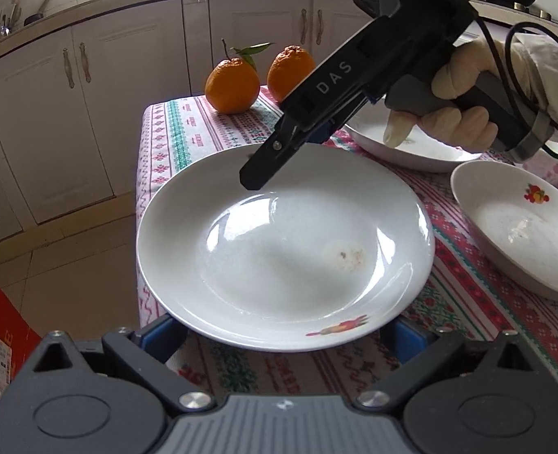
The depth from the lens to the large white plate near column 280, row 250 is 18.8 centimeters.
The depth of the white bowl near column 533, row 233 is 21.0 centimeters.
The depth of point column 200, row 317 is 13.1 centimeters.
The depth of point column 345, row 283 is 16.7 centimeters.
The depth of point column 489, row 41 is 12.5 centimeters.
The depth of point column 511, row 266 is 15.3 centimeters.
